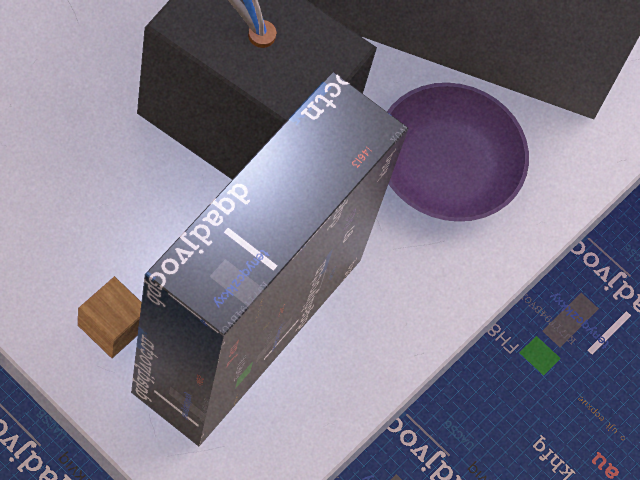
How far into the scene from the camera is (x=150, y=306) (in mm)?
1133

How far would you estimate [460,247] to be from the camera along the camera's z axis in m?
1.352

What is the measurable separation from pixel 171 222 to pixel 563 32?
29.5cm

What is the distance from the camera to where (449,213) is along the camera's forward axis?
134.8 centimetres

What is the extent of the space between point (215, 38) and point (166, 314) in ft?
0.710

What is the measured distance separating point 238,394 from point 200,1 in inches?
10.03

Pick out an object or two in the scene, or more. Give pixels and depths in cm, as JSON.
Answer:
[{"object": "bowl", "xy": [458, 152], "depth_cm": 137.8}]

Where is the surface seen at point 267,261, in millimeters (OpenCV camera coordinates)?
(-30, 12, 1112)

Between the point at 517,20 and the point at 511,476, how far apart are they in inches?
40.15

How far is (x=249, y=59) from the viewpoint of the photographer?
1.252 meters

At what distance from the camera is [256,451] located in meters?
1.273

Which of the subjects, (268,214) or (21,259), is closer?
(268,214)

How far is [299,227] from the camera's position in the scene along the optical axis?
44.21 inches

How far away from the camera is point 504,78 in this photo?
1398 millimetres

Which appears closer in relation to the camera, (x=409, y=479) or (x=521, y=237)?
(x=521, y=237)

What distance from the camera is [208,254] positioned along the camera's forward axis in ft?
3.638

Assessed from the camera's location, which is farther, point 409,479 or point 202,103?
point 409,479

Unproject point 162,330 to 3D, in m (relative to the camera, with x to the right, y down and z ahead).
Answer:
(-0.092, 0.053, 1.149)
